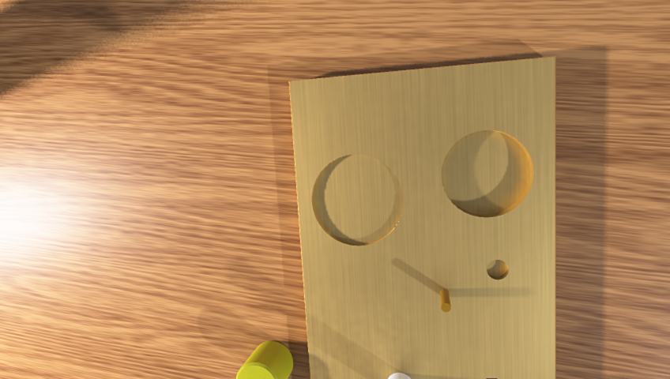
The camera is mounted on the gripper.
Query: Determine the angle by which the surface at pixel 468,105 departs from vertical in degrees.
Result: 90
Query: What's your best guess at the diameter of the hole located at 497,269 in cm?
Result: 1
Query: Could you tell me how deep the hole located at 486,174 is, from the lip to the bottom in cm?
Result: 1
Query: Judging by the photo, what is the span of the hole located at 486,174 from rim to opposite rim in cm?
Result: 5
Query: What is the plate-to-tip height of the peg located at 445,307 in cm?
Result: 2
